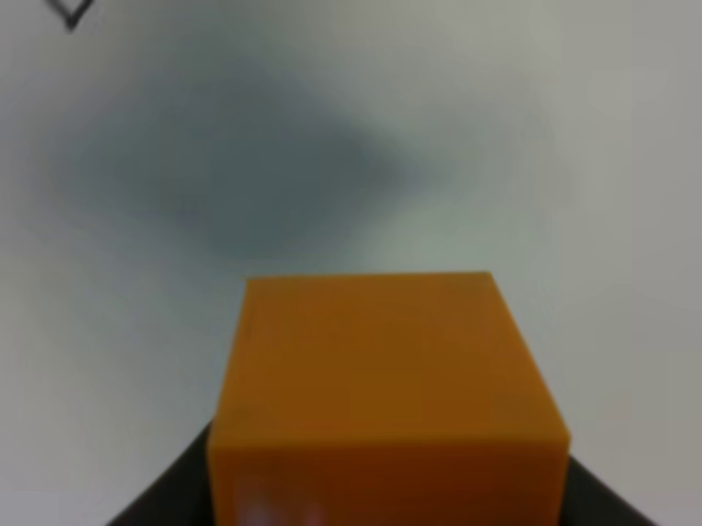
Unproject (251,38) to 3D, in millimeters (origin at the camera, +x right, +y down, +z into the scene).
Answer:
(-34, -73, 213)

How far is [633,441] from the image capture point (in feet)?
0.880

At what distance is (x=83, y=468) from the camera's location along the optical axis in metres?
0.258

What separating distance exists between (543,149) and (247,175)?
0.335ft

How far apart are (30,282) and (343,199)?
0.113m

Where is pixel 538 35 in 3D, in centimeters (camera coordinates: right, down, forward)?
(5.8, -7.5, 21.7)

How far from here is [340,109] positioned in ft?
0.726

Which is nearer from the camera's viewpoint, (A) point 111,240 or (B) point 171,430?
(A) point 111,240

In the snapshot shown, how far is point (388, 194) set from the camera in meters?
0.232

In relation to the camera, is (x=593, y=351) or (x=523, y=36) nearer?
(x=523, y=36)

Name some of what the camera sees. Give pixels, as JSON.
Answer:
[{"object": "orange cube", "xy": [389, 374]}]

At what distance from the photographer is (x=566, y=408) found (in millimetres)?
262

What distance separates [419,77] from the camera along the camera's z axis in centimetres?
21.9

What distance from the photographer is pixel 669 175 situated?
235 mm

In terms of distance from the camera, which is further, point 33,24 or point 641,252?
point 641,252

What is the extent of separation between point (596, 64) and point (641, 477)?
0.543 feet

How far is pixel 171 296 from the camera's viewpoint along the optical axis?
239 millimetres

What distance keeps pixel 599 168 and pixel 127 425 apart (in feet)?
0.645
